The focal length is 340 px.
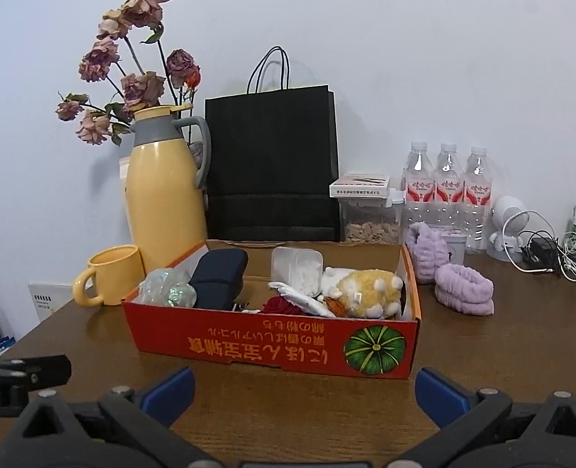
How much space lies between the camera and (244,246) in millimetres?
551

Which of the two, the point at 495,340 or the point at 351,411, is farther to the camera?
the point at 495,340

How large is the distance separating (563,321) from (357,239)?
0.385 m

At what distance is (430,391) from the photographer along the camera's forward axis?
0.109 meters

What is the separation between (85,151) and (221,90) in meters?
0.467

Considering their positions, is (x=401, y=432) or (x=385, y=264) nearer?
(x=401, y=432)

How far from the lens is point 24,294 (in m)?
1.140

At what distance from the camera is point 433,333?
380mm

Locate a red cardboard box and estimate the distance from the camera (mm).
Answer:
[269,348], 326 mm

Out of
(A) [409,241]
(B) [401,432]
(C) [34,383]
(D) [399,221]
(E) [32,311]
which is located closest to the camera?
(C) [34,383]

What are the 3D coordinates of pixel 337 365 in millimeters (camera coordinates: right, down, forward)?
(48, 128, 314)

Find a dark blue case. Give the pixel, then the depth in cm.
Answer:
(219, 275), 42.5 cm

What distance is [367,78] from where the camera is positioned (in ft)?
2.118

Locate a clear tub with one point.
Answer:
(297,268)

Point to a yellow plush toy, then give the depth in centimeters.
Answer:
[370,298], 36.2 centimeters

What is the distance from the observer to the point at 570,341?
0.318 m

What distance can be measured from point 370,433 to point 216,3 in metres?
0.868

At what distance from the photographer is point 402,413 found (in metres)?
0.260

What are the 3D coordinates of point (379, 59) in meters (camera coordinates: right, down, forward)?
(0.181, -0.371, 0.628)

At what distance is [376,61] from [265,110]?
25.6 centimetres

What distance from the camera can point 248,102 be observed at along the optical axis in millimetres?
620
